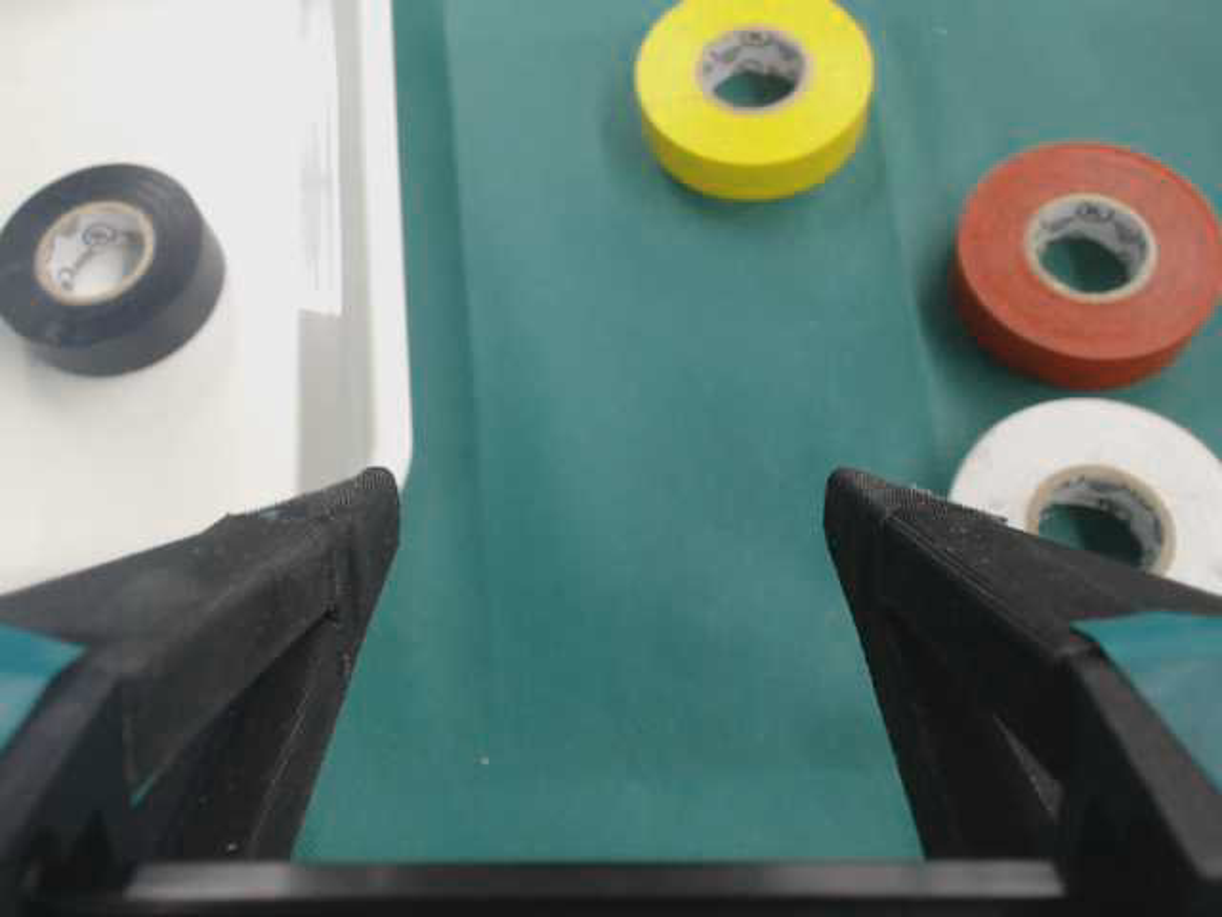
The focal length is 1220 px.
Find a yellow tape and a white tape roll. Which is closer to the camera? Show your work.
Yellow tape: pixel (732, 151), depth ≈ 37.2 cm
White tape roll: pixel (1096, 453), depth ≈ 31.9 cm
Comparison: 31.9 < 37.2
Closer: white tape roll
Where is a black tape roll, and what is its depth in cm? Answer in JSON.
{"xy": [128, 218], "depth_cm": 37.9}
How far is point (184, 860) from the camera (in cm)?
12.1
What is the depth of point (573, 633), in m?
0.330
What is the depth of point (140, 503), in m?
0.358
